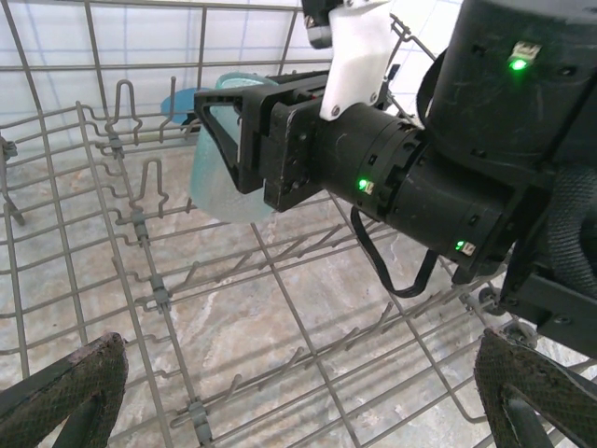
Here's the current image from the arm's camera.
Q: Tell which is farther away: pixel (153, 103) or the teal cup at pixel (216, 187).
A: Pixel (153, 103)
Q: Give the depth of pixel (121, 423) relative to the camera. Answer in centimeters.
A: 28.8 centimeters
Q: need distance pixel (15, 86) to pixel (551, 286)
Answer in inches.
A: 18.7 inches
